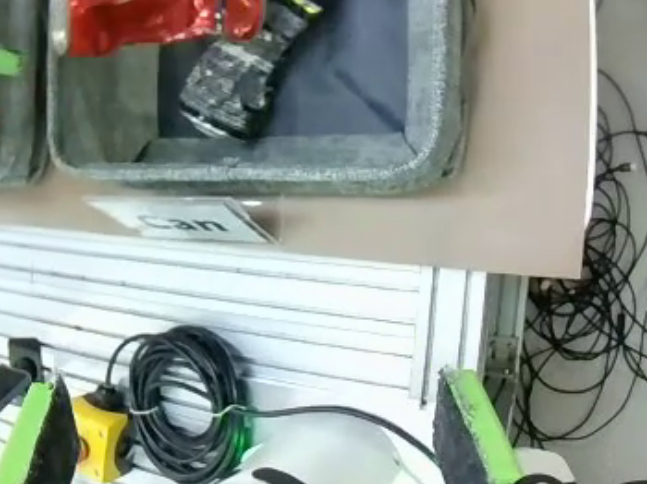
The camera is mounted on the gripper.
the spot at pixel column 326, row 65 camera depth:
462 mm
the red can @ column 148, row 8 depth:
370 mm
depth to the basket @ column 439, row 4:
354 mm
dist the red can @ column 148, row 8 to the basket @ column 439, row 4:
168 mm
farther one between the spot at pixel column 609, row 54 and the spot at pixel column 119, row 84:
the spot at pixel column 609, row 54
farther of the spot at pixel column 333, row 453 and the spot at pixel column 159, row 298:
the spot at pixel column 159, row 298
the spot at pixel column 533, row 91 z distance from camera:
418 mm
